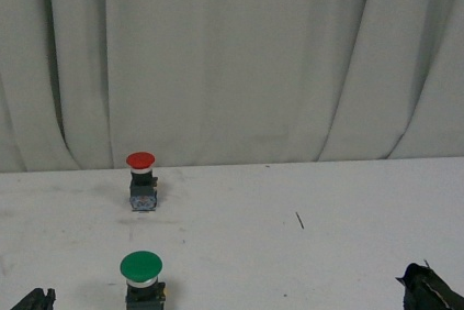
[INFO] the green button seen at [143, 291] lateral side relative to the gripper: Left.
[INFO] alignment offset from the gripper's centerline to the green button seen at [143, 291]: Left: 1.5 inches, then down: 8.1 inches.
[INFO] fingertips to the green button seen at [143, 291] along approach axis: 8.7 inches.
